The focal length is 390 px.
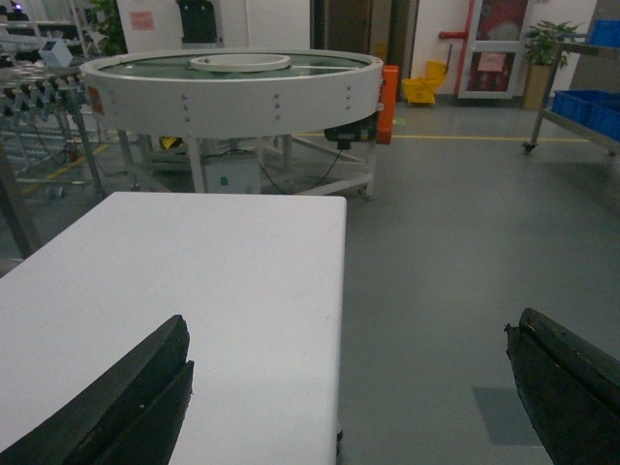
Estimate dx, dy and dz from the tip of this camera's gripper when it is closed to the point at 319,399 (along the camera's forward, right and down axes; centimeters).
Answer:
(27.6, -0.8, 12.9)

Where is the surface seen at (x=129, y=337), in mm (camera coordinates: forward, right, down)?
(458, -222, 112)

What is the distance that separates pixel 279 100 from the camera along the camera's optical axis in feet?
5.457

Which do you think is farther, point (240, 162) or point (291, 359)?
point (240, 162)

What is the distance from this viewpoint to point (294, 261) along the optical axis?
1.956ft

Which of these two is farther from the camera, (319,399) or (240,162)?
(240,162)

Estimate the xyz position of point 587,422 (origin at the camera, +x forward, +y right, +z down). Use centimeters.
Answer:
(7.7, 5.3, 3.6)

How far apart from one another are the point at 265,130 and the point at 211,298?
1.300 m

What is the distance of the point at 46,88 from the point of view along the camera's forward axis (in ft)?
6.428

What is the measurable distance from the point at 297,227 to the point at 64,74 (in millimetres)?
2178

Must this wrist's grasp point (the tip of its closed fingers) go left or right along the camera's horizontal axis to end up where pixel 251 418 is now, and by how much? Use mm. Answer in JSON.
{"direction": "left", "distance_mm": 71}

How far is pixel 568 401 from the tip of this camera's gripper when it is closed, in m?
0.049

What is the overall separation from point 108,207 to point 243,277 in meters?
0.385

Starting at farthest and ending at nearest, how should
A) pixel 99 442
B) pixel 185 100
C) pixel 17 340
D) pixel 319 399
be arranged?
1. pixel 185 100
2. pixel 17 340
3. pixel 319 399
4. pixel 99 442

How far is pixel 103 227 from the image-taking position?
70.0cm

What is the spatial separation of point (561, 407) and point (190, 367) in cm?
8.7

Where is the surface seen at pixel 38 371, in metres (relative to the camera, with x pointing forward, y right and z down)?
(0.415, -0.299, 0.138)

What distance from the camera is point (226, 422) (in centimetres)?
35.6

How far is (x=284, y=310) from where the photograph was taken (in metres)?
0.497

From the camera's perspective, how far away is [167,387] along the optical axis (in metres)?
0.087

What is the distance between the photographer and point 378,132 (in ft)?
7.299

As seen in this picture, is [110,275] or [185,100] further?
[185,100]

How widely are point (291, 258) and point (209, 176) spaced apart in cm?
131.3

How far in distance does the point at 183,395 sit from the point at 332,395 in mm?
308

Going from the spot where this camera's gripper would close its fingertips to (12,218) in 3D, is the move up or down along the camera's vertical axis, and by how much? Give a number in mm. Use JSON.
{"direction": "up", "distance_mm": 84}

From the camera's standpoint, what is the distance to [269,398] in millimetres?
378

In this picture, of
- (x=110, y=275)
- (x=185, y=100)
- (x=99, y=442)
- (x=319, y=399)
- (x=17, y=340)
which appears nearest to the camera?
(x=99, y=442)
